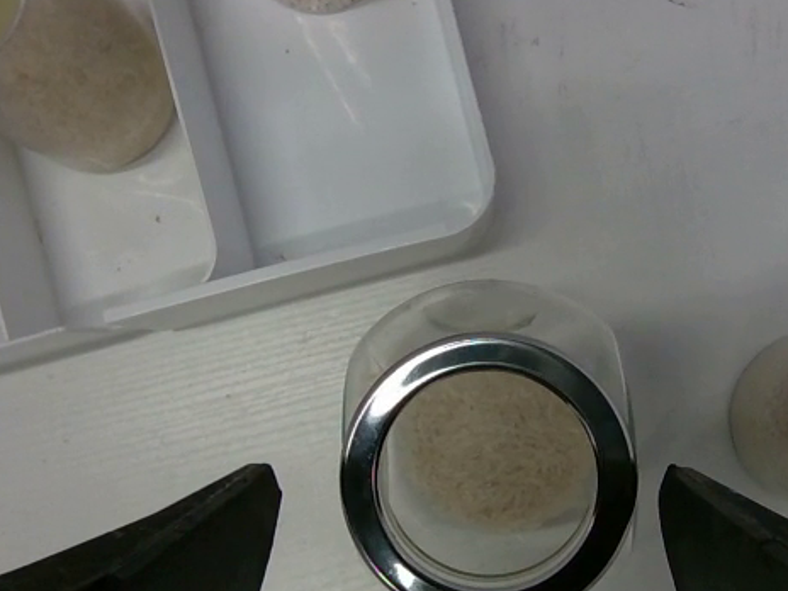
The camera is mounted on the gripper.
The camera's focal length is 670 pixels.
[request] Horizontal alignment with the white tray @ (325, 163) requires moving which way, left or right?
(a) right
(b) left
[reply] (b) left
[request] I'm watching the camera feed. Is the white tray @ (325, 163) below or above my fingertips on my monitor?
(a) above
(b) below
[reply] (a) above
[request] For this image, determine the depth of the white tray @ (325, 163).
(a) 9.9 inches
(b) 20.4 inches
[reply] (a) 9.9 inches
